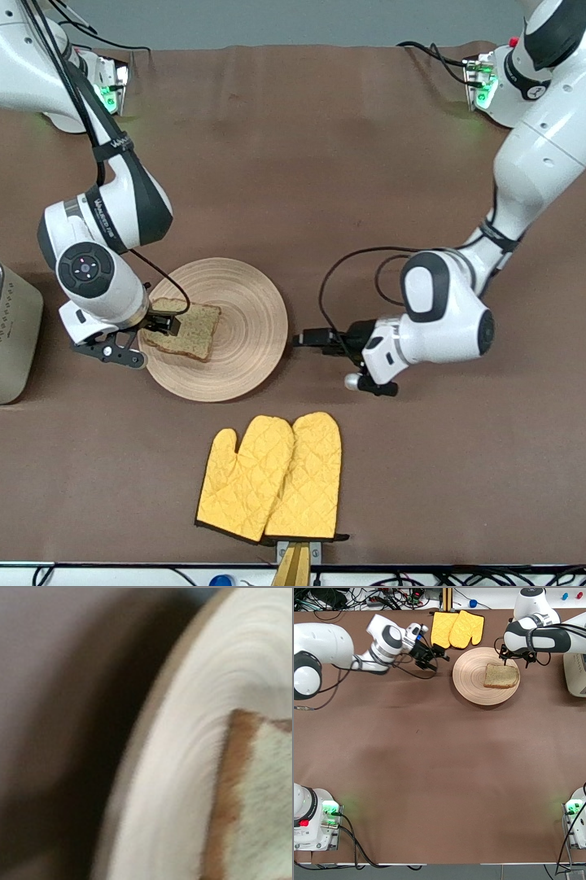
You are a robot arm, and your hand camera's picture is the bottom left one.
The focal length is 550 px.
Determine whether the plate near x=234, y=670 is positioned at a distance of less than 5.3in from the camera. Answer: No
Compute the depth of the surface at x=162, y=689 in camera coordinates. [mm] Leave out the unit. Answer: 204
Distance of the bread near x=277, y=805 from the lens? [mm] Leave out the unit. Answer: 328
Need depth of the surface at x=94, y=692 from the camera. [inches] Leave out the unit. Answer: 9.1
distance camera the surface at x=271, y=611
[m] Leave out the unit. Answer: 0.284
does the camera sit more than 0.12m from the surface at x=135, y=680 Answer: Yes
